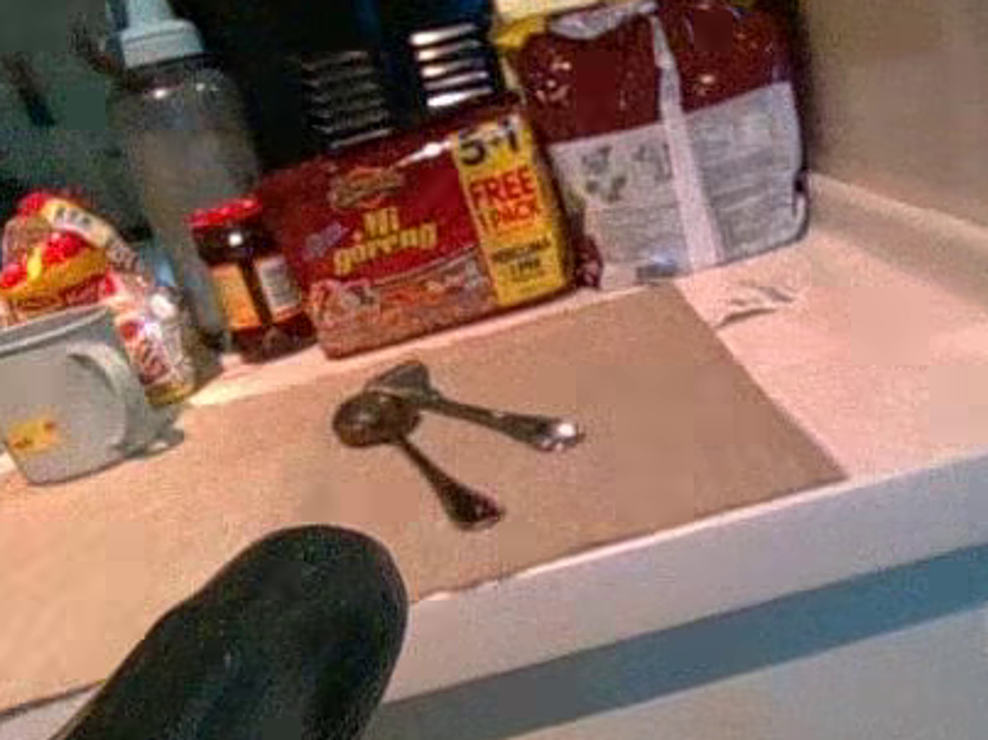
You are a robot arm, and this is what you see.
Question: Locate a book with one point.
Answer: Book not visible.

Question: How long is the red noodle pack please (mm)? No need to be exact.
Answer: 176

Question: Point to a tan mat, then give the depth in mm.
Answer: column 653, row 434, 418mm

